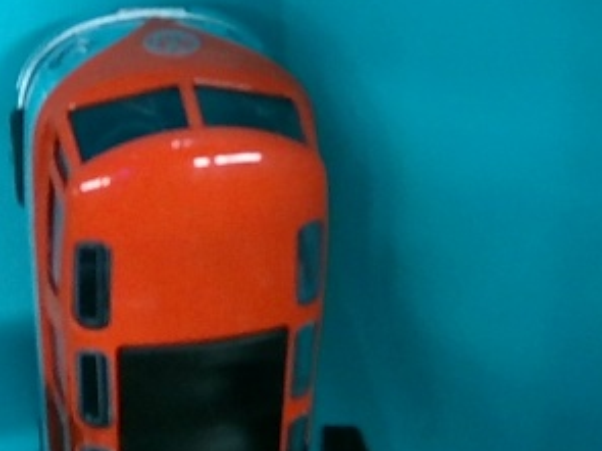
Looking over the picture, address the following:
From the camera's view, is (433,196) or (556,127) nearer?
(556,127)

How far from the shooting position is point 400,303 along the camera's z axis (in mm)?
150

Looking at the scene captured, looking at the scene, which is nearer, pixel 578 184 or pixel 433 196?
pixel 578 184

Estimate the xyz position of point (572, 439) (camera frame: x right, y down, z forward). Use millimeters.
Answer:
(38, 30, 120)

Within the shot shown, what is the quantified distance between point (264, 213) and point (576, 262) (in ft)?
0.14

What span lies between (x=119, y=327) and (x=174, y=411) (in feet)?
0.06

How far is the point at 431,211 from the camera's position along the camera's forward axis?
134 mm

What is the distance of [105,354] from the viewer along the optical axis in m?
0.12

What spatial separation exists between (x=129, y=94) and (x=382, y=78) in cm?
4.5

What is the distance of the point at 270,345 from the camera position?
0.422 ft

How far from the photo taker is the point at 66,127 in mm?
114

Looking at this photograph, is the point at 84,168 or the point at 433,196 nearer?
the point at 84,168

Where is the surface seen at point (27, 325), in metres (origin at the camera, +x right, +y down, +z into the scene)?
(-0.061, 0.022, 0.172)

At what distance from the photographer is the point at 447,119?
0.403 feet

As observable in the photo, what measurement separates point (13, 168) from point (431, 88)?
8.6cm

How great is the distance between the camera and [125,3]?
152mm

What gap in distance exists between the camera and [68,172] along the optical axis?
111mm

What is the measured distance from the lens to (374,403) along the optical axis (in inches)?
6.67

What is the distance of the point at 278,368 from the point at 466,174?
1.69 inches

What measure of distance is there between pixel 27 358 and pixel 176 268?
0.251ft

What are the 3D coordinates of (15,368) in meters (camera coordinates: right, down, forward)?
(-0.065, 0.033, 0.175)
